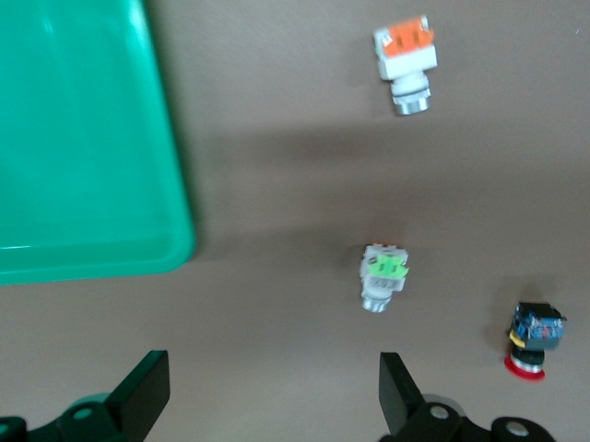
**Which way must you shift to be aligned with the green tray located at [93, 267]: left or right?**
left

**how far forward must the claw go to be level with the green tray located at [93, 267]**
16.2 centimetres

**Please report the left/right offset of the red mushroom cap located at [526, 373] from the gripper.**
24.9 centimetres right

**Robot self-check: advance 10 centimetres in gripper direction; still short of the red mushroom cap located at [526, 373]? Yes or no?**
yes

